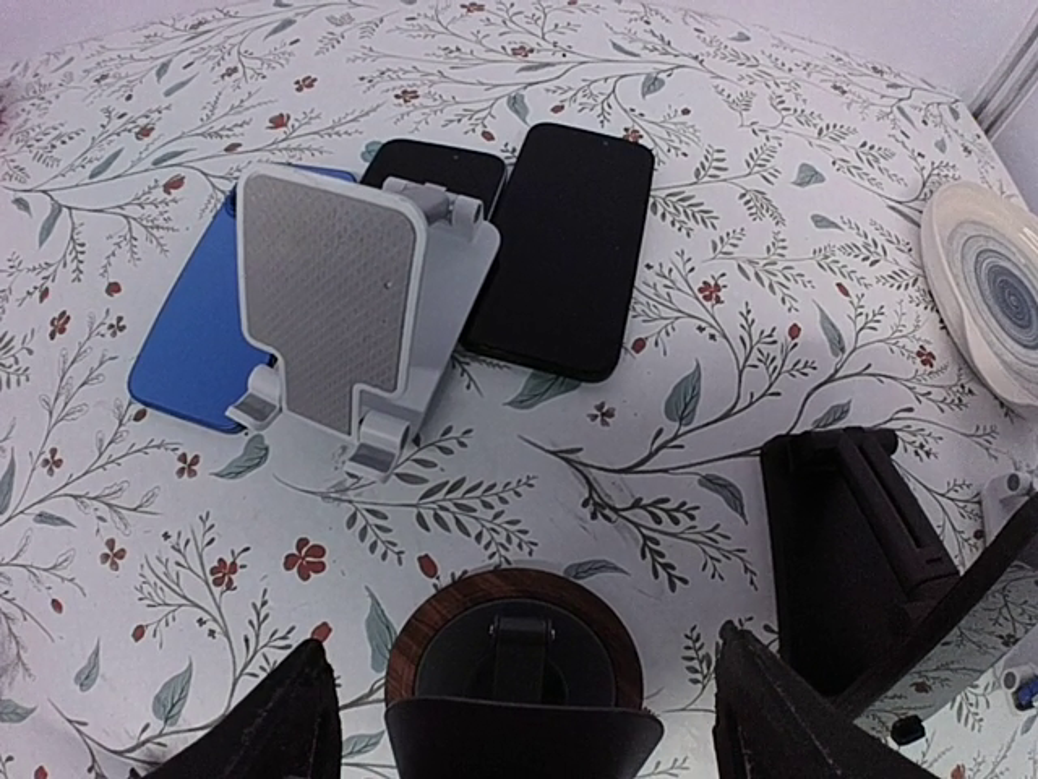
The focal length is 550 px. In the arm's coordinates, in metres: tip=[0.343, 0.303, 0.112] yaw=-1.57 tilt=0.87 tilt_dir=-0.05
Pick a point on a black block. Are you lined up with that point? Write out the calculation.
Black block: pixel (852, 554)
Where the gripper would land if lowered straight down: (513, 651)
Offset right in the image ≈ 0.146 m
Offset up in the image ≈ 0.026 m
Image right, in the arm's axes = (cos(yaw), sin(yaw)) = (cos(-1.57), sin(-1.57)) = (0.001, -1.000)
Image up, in the arm's axes = (-sin(yaw), cos(yaw)) = (1.000, 0.001)
Move = offset right × image right + offset up × image up = 0.146 × (0.001, -1.000) + 0.026 × (1.000, 0.001) = (0.026, -0.146) m
Goal = tip + move = (0.343, 0.303) + (0.026, -0.146) = (0.369, 0.157) m
Length of the move = √(0.026² + (-0.146)²) = 0.148 m
Lined up (within 0.02 m)? 0.148 ≥ 0.02, so no
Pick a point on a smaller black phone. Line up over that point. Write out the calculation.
Smaller black phone: pixel (430, 171)
Where the gripper would land if lowered straight down: (513, 651)
Offset right in the image ≈ -0.040 m
Offset up in the image ≈ 0.217 m
Image right, in the arm's axes = (cos(yaw), sin(yaw)) = (cos(-1.57), sin(-1.57)) = (0.001, -1.000)
Image up, in the arm's axes = (-sin(yaw), cos(yaw)) = (1.000, 0.001)
Move = offset right × image right + offset up × image up = -0.040 × (0.001, -1.000) + 0.217 × (1.000, 0.001) = (0.217, 0.040) m
Goal = tip + move = (0.343, 0.303) + (0.217, 0.040) = (0.560, 0.343) m
Length of the move = √(0.217² + 0.040²) = 0.221 m
Lined up already (within 0.02 m)? 0.221 ≥ 0.02, so no
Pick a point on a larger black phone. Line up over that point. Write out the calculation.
Larger black phone: pixel (568, 244)
Where the gripper would land if lowered straight down: (513, 651)
Offset right in the image ≈ 0.027 m
Offset up in the image ≈ 0.173 m
Image right, in the arm's axes = (cos(yaw), sin(yaw)) = (cos(-1.57), sin(-1.57)) = (0.001, -1.000)
Image up, in the arm's axes = (-sin(yaw), cos(yaw)) = (1.000, 0.001)
Move = offset right × image right + offset up × image up = 0.027 × (0.001, -1.000) + 0.173 × (1.000, 0.001) = (0.173, -0.027) m
Goal = tip + move = (0.343, 0.303) + (0.173, -0.027) = (0.516, 0.276) m
Length of the move = √(0.173² + (-0.027)²) = 0.175 m
Lined up already (within 0.02 m)? 0.175 ≥ 0.02, so no
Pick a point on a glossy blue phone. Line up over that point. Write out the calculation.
Glossy blue phone: pixel (171, 359)
Where the gripper would land if lowered straight down: (513, 651)
Offset right in the image ≈ -0.155 m
Offset up in the image ≈ 0.113 m
Image right, in the arm's axes = (cos(yaw), sin(yaw)) = (cos(-1.57), sin(-1.57)) = (0.001, -1.000)
Image up, in the arm's axes = (-sin(yaw), cos(yaw)) = (1.000, 0.001)
Move = offset right × image right + offset up × image up = -0.155 × (0.001, -1.000) + 0.113 × (1.000, 0.001) = (0.113, 0.155) m
Goal = tip + move = (0.343, 0.303) + (0.113, 0.155) = (0.456, 0.458) m
Length of the move = √(0.113² + 0.155²) = 0.192 m
Lined up already (within 0.02 m)? 0.192 ≥ 0.02, so no
